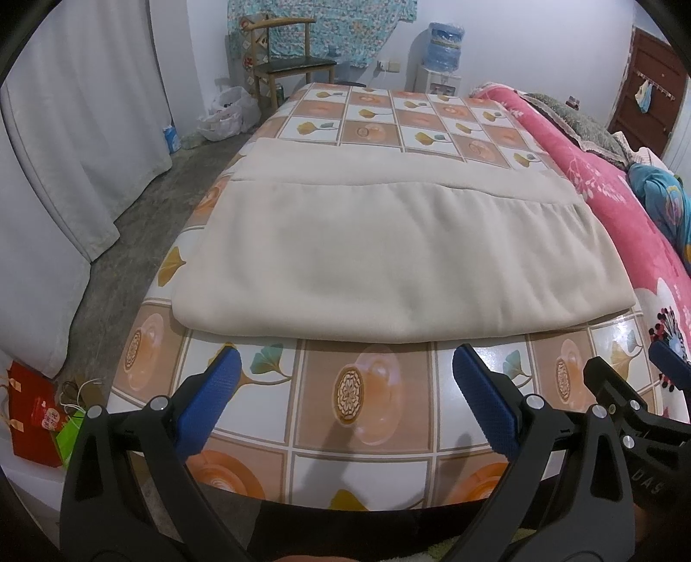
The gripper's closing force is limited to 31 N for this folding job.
From the spot at pixel (255, 56), how far is the tabletop @ (376, 432) in m?
1.945 m
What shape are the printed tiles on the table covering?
Square
Find which of the tabletop @ (376, 432) and the spot at pixel (272, 201) lies farther from the camera.
the spot at pixel (272, 201)
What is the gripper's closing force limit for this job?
31 N
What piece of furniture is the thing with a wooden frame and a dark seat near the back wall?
Chair
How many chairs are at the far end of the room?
There is one chair.
